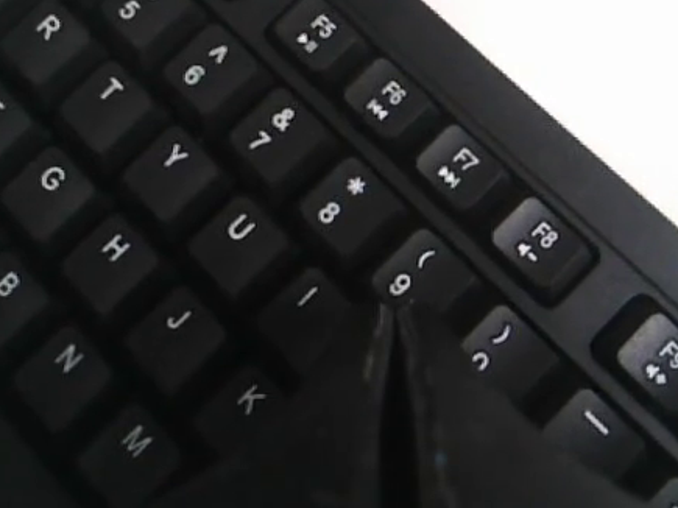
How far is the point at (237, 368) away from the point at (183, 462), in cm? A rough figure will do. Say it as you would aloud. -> two centimetres
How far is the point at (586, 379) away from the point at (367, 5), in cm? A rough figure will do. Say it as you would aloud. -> eight centimetres
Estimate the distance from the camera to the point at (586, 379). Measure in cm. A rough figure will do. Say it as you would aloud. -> thirteen centimetres
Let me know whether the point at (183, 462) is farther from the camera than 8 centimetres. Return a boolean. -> true
